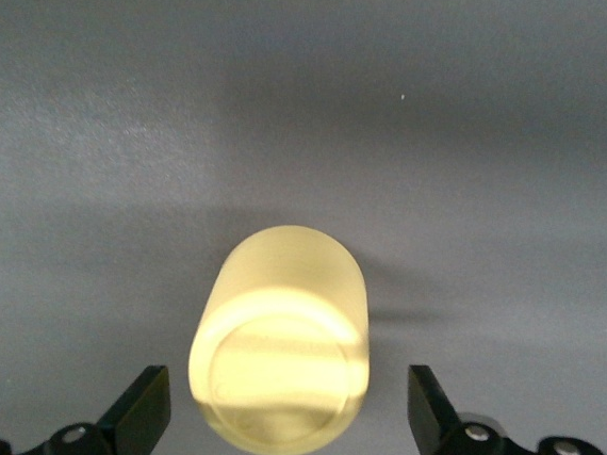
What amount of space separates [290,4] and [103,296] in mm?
173

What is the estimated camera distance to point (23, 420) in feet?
0.729

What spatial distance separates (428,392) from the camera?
0.126 m

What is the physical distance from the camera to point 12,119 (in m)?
0.203

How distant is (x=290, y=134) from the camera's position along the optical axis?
0.203m

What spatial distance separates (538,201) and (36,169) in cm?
25.3

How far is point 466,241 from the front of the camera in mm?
209

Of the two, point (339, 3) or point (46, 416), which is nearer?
point (339, 3)

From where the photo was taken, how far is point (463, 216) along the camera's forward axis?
20.7 cm

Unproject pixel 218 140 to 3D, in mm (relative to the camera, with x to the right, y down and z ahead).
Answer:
(-42, -43, 204)

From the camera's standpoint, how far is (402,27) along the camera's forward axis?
0.646ft

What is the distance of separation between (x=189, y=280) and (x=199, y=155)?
0.064 m

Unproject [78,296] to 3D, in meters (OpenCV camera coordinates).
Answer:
(-0.117, 0.036, 0.214)

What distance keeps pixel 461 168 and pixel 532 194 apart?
3.9 centimetres

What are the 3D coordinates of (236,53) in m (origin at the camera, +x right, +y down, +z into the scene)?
(-0.032, -0.083, 0.199)

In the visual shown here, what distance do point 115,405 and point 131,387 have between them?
0.010 m

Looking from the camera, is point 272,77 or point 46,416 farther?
point 46,416

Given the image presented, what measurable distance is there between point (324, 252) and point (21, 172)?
158 mm

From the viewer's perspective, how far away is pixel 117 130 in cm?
20.3

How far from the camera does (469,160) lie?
20.4 centimetres
